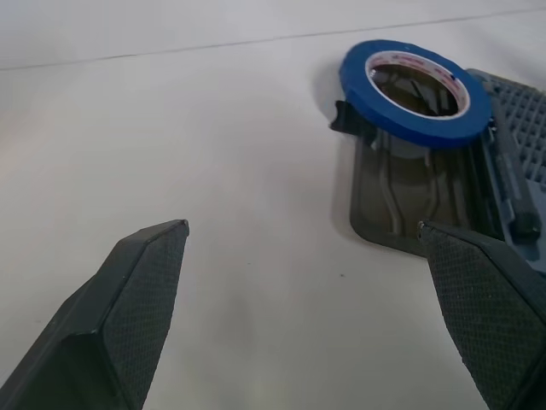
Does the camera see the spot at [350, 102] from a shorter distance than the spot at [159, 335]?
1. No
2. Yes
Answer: 1. No
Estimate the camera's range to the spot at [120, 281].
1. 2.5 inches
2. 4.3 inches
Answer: 1. 2.5 inches
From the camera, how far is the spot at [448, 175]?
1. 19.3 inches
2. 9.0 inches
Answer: 2. 9.0 inches
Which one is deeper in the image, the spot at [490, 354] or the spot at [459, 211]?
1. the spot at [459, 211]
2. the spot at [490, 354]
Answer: 1. the spot at [459, 211]
